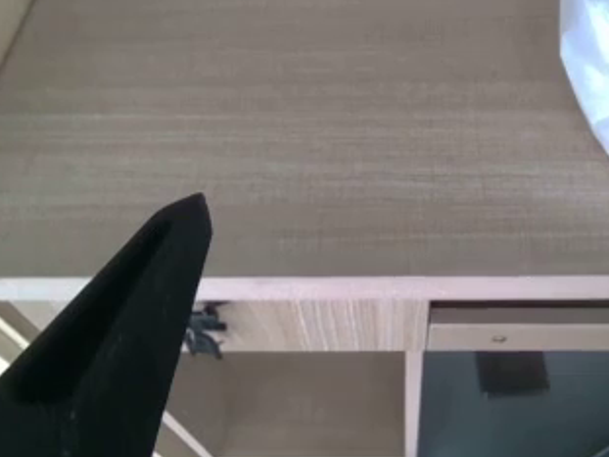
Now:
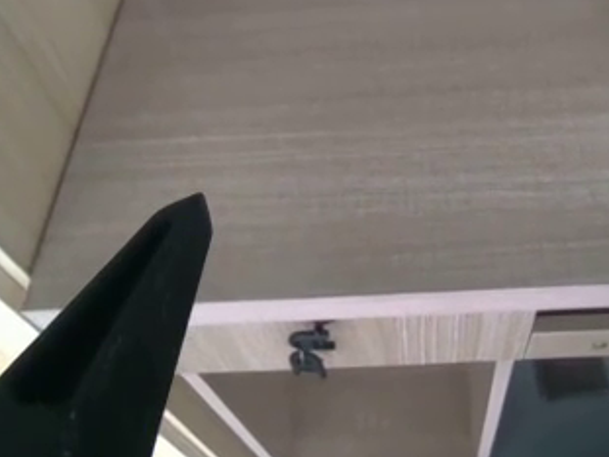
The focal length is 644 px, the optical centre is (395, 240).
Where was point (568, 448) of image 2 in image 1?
[503, 445]
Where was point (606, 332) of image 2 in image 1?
[503, 326]
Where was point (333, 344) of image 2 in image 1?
[225, 326]
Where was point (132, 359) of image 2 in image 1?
on the gripper
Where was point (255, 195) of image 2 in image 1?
[153, 174]
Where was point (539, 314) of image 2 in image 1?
[432, 305]
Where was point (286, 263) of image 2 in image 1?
hidden
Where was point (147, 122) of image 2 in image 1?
[56, 98]
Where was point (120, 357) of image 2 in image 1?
on the gripper
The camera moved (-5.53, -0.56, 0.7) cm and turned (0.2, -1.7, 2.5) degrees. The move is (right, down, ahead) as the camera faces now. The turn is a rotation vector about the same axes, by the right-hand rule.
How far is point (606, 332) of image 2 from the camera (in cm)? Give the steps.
Match in image 1: (503, 326)
Lens distortion: small
Corrected for the turn = (503, 326) rotated by (-0.2, 1.7, -2.5) degrees = (527, 324)
Parallax in x = 527 − 606 = -79 px
Pixels from centre = 527 − 395 = 132 px
Depth = (focal length × move right − pixels from centre × move ahead) ÷ parallax = (644 × (-5.53) − 132 × 0.7) ÷ (-79) = (-3561.32 − 92.4) ÷ (-79) = -3653.72 ÷ (-79) = 46.2 cm
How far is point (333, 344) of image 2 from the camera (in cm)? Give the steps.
Match in image 1: (225, 326)
Lens distortion: small
Corrected for the turn = (225, 326) rotated by (-0.2, 1.7, -2.5) degrees = (249, 335)
Parallax in x = 249 − 333 = -84 px
Pixels from centre = 249 − 395 = -146 px
Depth = (focal length × move right − pixels from centre × move ahead) ÷ parallax = (644 × (-5.53) − (-146) × 0.7) ÷ (-84) = (-3561.32 − (-102.2)) ÷ (-84) = -3459.12 ÷ (-84) = 41.2 cm
